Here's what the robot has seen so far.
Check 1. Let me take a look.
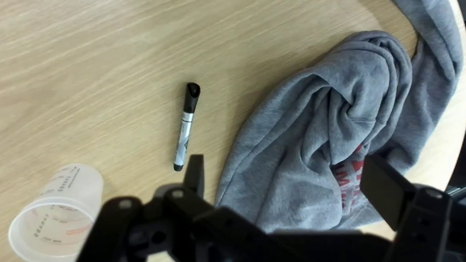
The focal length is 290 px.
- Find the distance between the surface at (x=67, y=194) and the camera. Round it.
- around 0.33 m
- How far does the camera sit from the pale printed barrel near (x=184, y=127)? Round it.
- around 0.41 m
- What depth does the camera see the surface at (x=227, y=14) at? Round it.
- around 0.39 m
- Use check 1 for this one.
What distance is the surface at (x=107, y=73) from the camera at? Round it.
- around 0.38 m
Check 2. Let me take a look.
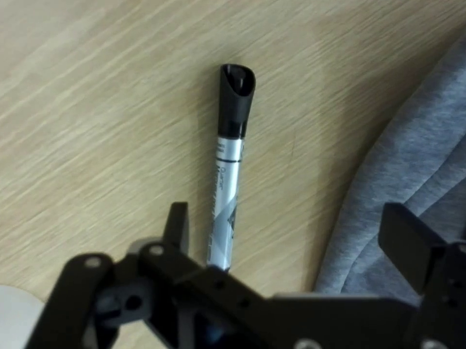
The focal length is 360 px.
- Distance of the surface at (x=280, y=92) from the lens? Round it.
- around 0.21 m
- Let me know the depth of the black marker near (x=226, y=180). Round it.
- around 0.21 m
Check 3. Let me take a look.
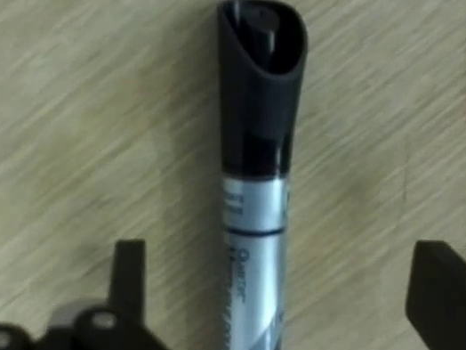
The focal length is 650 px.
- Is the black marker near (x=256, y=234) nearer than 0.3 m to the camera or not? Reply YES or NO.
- YES
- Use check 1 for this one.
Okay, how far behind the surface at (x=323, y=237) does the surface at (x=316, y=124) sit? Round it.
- around 0.32 m
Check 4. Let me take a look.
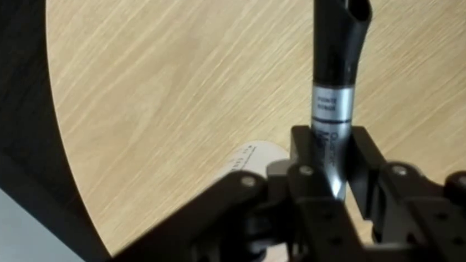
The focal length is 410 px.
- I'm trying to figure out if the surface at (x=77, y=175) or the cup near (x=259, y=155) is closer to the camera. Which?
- the cup near (x=259, y=155)
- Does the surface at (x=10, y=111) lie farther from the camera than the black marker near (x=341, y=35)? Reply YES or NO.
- YES
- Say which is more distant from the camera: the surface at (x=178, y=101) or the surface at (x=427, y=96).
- the surface at (x=178, y=101)
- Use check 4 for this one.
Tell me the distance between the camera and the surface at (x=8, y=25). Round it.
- around 1.32 m
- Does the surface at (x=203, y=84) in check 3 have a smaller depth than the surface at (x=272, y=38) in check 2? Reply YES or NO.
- YES
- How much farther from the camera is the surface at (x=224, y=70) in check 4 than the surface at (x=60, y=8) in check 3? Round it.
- 0.21 m
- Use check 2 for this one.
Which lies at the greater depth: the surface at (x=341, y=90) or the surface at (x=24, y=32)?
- the surface at (x=341, y=90)
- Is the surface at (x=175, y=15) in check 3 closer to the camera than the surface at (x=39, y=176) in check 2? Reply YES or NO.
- YES
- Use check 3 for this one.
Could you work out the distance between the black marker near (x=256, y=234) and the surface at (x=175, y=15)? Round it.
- around 0.05 m
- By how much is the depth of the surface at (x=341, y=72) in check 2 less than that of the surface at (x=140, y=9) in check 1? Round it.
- 0.14 m
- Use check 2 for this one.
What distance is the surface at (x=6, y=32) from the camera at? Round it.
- around 0.18 m
